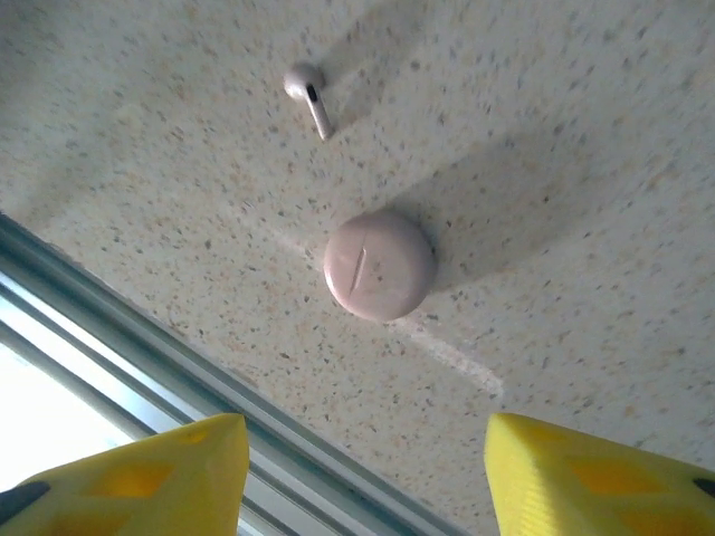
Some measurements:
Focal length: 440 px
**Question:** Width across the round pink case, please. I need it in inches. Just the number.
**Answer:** 1.9

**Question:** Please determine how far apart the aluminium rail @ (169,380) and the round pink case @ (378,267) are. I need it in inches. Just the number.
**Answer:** 6.8

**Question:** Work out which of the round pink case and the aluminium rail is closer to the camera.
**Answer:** round pink case

